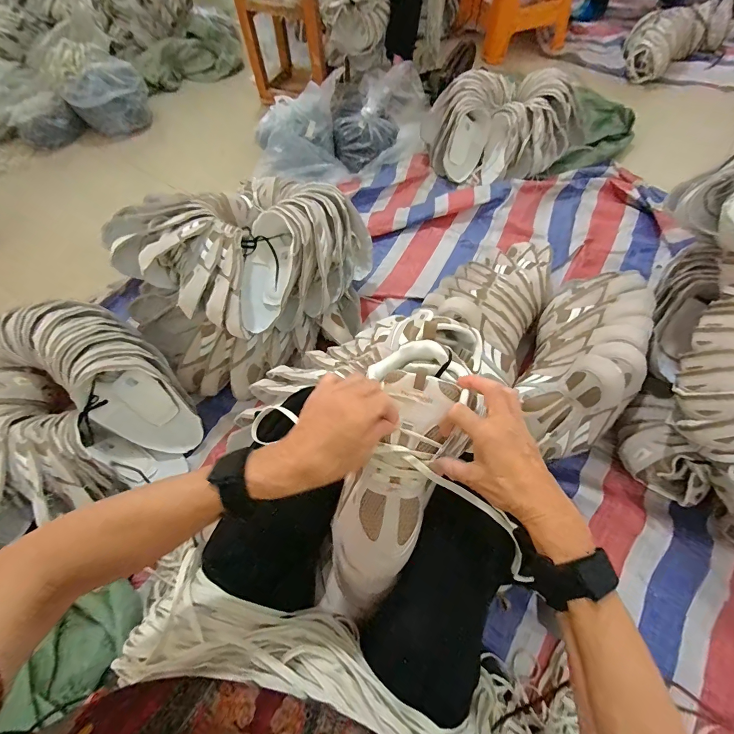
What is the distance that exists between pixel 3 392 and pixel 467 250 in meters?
1.123

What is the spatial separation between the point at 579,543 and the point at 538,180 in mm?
1138

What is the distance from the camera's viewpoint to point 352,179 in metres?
1.179

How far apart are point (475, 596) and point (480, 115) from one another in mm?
1315

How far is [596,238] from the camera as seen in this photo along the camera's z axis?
3.330 ft

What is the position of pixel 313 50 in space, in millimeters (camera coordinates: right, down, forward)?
(-181, -1064, 1240)

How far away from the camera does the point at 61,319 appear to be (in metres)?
0.747

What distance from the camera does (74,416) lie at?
28.44 inches

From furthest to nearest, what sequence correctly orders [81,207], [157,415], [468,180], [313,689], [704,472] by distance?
[81,207]
[468,180]
[157,415]
[704,472]
[313,689]

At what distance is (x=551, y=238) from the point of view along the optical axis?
1.030m

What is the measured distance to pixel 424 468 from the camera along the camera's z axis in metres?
0.374

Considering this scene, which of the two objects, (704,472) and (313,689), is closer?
(313,689)

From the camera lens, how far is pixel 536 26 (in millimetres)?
1424

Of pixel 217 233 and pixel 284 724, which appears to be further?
pixel 217 233

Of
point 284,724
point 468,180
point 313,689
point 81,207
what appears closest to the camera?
point 284,724

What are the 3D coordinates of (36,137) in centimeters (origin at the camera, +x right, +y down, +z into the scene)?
(-120.0, -83.3, 133.9)

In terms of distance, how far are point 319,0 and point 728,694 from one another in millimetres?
1854

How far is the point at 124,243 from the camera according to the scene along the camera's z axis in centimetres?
68.8

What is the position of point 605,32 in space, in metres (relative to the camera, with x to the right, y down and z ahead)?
(0.996, -1.399, 1.539)

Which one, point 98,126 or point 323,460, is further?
point 98,126

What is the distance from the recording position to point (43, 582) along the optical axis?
0.242 meters

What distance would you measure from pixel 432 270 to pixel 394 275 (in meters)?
0.108

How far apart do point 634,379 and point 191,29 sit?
211.2 centimetres
